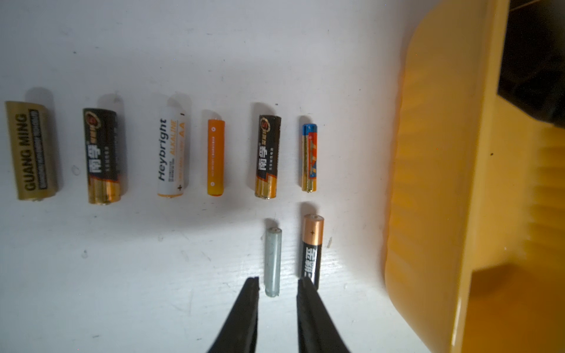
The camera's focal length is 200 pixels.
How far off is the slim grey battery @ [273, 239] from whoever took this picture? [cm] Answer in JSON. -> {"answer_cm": 13.1}
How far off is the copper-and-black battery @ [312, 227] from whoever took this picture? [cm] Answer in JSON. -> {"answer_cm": 13.1}
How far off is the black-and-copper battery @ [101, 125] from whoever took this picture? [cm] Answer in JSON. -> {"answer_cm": 10.5}
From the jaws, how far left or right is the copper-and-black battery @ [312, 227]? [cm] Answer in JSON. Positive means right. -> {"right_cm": 2.2}
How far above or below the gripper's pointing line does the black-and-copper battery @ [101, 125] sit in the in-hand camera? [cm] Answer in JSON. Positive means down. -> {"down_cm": -6.2}
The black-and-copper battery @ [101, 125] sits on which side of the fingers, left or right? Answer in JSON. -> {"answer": "left"}
